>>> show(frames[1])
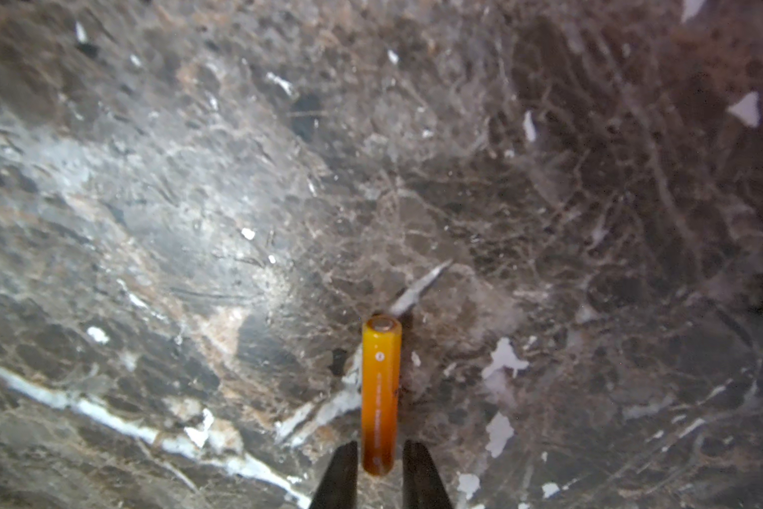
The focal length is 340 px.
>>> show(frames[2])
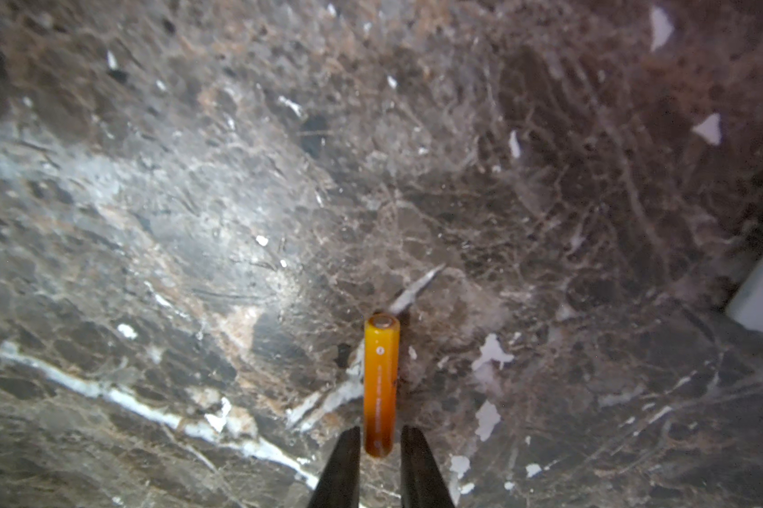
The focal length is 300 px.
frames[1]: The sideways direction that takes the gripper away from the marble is right.
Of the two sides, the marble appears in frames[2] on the left.
